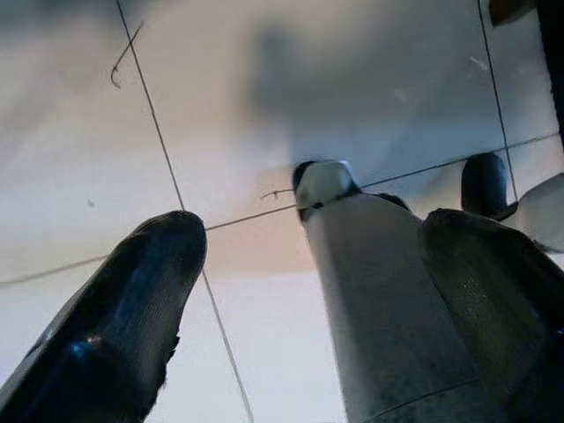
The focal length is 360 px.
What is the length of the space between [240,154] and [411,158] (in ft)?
0.96

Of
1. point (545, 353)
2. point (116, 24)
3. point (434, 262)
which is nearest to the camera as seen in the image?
point (545, 353)

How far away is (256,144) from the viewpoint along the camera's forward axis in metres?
0.60

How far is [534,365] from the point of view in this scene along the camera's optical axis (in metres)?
0.06

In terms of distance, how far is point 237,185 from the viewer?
24.04 inches

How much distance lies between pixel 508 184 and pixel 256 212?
1.467 feet

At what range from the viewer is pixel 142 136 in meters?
0.58

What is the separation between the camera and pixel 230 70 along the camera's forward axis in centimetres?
59.0

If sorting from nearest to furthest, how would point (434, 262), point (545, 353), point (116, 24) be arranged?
point (545, 353), point (434, 262), point (116, 24)

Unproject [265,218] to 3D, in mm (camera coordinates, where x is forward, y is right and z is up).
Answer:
(619, -42, -16)

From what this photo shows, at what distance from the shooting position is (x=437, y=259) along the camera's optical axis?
96 mm

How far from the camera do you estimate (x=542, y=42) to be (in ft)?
1.95

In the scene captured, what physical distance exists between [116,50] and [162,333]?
2.093 ft

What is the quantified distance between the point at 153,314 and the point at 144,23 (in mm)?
653

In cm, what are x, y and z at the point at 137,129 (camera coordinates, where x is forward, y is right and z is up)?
(58.1, -25.0, 13.2)

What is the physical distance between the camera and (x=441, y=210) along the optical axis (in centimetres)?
9.9

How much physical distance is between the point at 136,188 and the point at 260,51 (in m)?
0.30

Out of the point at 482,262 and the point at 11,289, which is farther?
the point at 11,289

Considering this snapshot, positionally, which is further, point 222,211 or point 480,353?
point 222,211

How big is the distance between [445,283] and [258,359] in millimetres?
612

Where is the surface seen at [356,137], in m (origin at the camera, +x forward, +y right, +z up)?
(0.607, 0.113, 0.122)

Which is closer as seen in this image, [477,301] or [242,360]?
[477,301]

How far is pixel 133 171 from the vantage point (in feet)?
1.92
